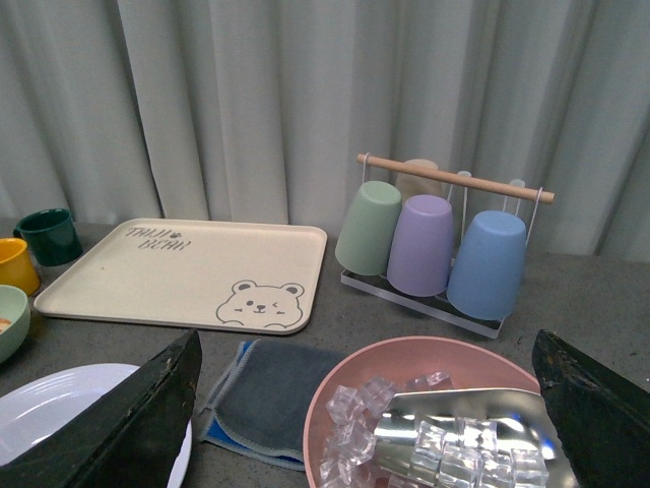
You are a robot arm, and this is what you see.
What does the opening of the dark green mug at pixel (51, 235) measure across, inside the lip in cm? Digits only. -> 6
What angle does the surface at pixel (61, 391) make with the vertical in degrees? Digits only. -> 60
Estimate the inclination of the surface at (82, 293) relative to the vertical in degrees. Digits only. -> 89
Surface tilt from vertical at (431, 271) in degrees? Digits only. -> 1
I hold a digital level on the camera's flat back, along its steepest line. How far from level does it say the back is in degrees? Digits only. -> 61
